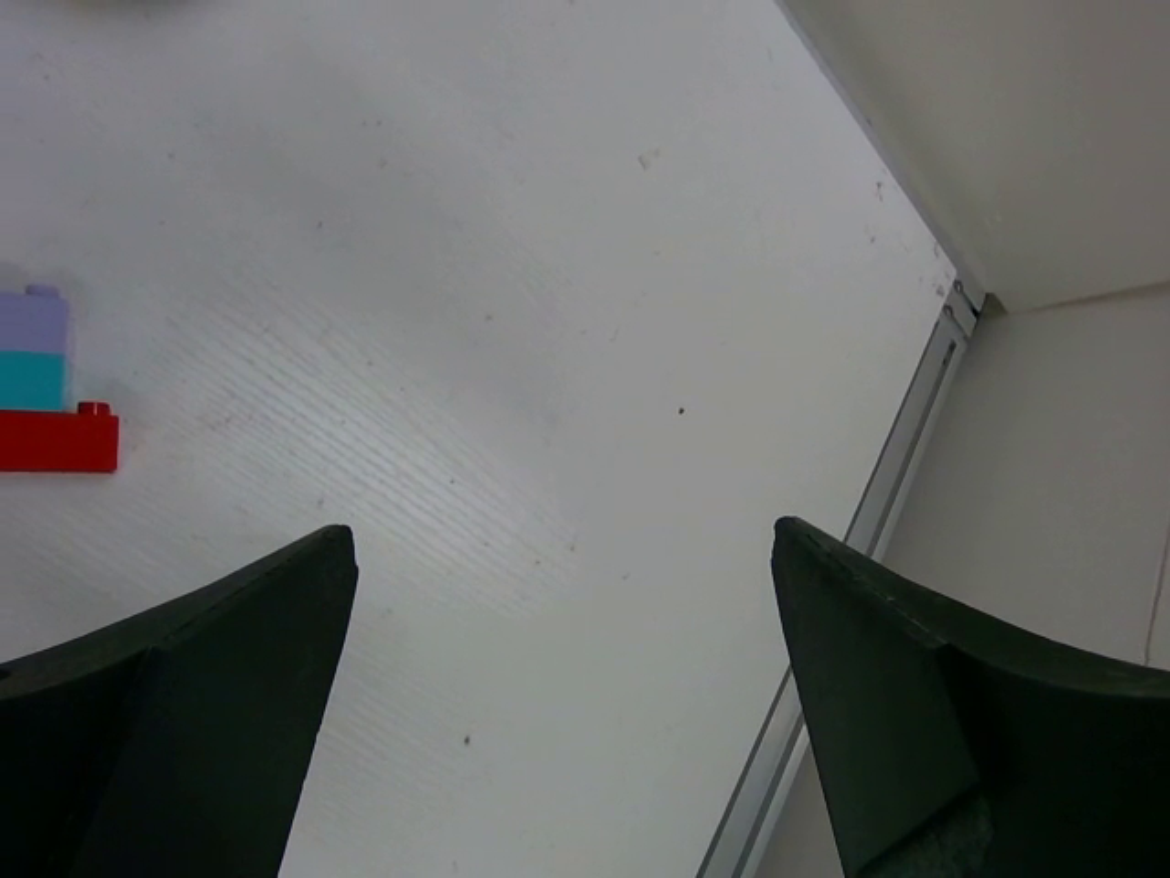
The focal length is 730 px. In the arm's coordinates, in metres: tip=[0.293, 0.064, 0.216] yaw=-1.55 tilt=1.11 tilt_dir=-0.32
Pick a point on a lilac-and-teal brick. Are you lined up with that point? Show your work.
Lilac-and-teal brick: pixel (31, 348)
Going straight down, the gripper lands at: (331, 540)
Error right in the image ≈ -0.106 m
Error up in the image ≈ 0.063 m
Image right, in the arm's axes = (cos(yaw), sin(yaw)) = (cos(-1.55), sin(-1.55)) = (0.021, -1.000)
Image up, in the arm's axes = (-sin(yaw), cos(yaw)) = (1.000, 0.021)
Move = error right * image right + error up * image up = -0.106 * (0.021, -1.000) + 0.063 * (1.000, 0.021) = (0.061, 0.107) m
Goal = tip + move = (0.293, 0.064) + (0.061, 0.107) = (0.354, 0.171) m
Length of the move = sqrt(0.061^2 + 0.107^2) = 0.123 m
Lined up (within 0.02 m)? 0.123 >= 0.02, so no
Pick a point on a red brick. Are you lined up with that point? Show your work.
Red brick: pixel (55, 438)
Going straight down, the gripper lands at: (331, 540)
Error right in the image ≈ -0.098 m
Error up in the image ≈ 0.035 m
Image right, in the arm's axes = (cos(yaw), sin(yaw)) = (cos(-1.55), sin(-1.55)) = (0.021, -1.000)
Image up, in the arm's axes = (-sin(yaw), cos(yaw)) = (1.000, 0.021)
Move = error right * image right + error up * image up = -0.098 * (0.021, -1.000) + 0.035 * (1.000, 0.021) = (0.033, 0.099) m
Goal = tip + move = (0.293, 0.064) + (0.033, 0.099) = (0.326, 0.163) m
Length of the move = sqrt(0.033^2 + 0.099^2) = 0.104 m
Lined up (within 0.02 m)? 0.104 >= 0.02, so no
